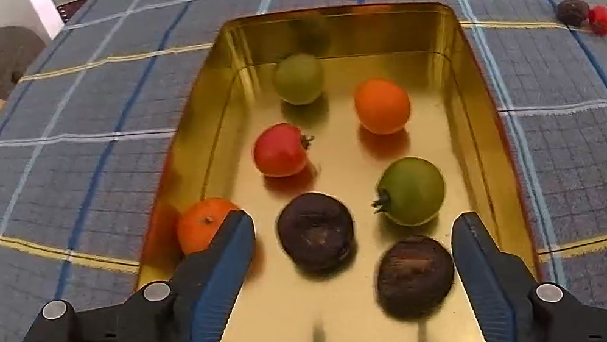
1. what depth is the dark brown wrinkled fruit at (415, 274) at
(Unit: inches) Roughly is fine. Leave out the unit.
6
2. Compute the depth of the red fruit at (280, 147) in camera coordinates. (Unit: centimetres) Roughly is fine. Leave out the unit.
21
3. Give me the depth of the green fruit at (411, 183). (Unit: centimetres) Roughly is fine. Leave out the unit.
18
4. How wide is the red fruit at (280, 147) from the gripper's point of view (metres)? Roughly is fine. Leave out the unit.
0.03
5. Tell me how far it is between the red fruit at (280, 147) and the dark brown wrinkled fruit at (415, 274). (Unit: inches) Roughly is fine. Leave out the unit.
4
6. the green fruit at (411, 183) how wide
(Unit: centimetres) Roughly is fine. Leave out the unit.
3
